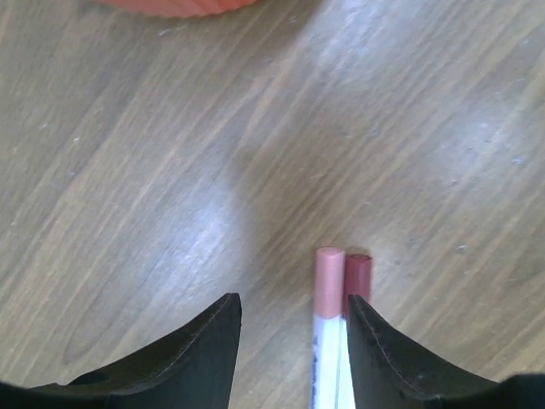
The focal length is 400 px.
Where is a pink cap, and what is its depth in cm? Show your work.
Position in the image: (329, 291)
Endpoints: (327, 318), (331, 247)
Span in pixels = √((331 − 327)² + (318 − 247)²) = 71 px
True span ≈ 3.3 cm
Depth = focal length × true span / span in pixels = 400 × 3.3 / 71 = 18.6 cm
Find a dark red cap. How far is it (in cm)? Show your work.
Position in the image: (359, 263)
Endpoints: (344, 285), (369, 286)
Span in pixels = √((369 − 344)² + (286 − 285)²) = 25 px
True span ≈ 1.2 cm
Depth = focal length × true span / span in pixels = 400 × 1.2 / 25 = 19.2 cm
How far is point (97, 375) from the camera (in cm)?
7.5
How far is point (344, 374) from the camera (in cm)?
19.6
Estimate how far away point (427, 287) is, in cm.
19.0
